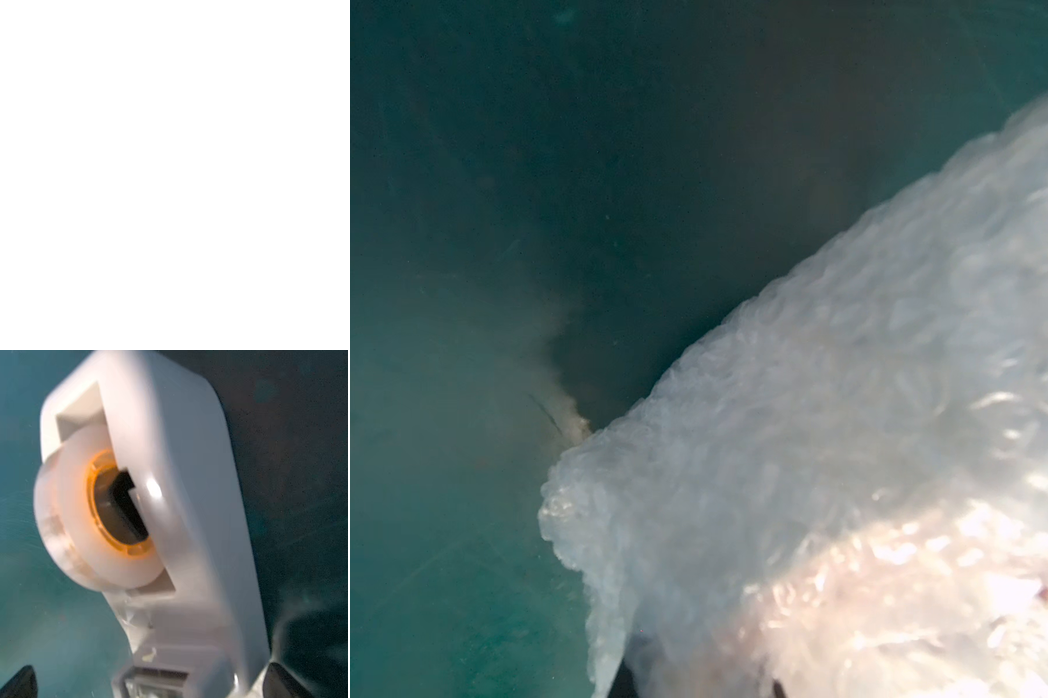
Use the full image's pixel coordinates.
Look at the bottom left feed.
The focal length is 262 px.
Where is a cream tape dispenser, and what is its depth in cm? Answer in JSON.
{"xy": [174, 510], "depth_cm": 7.2}
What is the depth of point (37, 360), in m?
0.17
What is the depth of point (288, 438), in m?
0.09
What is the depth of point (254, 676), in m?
0.09
